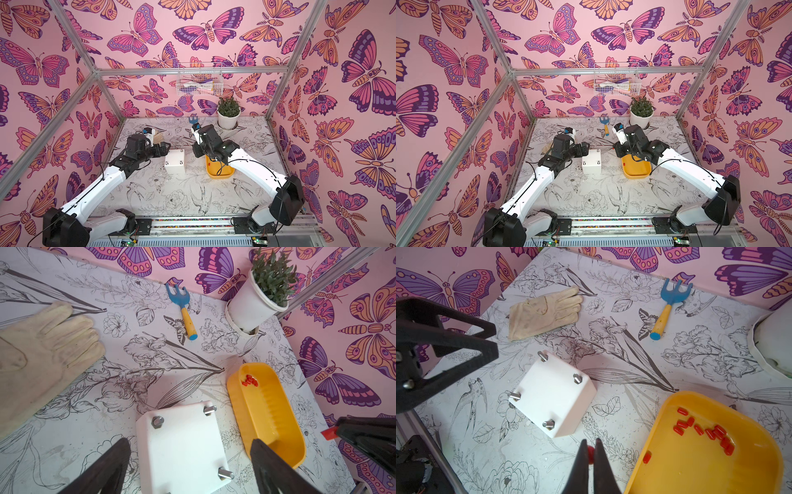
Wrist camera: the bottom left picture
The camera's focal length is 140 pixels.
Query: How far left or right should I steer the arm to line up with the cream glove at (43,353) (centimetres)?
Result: left by 25.1 centimetres
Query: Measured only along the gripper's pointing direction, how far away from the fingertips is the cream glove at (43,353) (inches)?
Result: 6.2 inches
